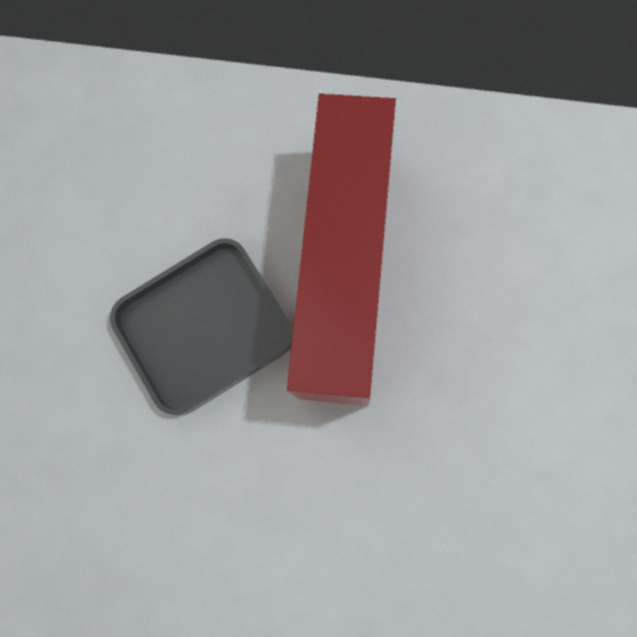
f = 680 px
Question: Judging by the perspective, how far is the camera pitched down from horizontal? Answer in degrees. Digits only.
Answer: 79

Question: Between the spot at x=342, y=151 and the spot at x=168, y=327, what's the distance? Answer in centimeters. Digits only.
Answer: 23.8

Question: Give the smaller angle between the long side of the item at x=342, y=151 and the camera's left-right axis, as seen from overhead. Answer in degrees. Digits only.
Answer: 84

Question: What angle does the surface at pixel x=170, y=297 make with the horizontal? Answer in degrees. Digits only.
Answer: 0

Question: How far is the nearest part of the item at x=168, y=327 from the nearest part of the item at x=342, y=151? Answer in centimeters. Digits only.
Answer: 1.1

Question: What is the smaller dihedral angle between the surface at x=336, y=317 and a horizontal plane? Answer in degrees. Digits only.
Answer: 0

